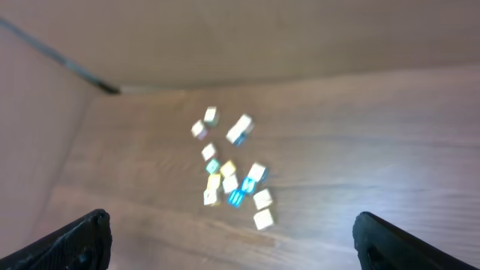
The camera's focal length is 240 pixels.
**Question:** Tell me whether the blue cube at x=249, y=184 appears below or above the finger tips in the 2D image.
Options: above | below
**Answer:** above

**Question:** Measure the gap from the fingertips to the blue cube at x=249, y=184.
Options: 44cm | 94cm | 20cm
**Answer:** 44cm

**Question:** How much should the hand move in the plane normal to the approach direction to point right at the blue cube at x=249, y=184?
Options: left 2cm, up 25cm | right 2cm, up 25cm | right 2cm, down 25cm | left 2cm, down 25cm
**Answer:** right 2cm, down 25cm

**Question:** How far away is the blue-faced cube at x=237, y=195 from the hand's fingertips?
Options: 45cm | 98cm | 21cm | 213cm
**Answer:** 45cm

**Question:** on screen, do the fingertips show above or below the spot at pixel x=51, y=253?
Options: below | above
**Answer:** above

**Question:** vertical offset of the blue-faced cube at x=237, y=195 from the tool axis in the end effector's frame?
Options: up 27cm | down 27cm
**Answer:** down 27cm

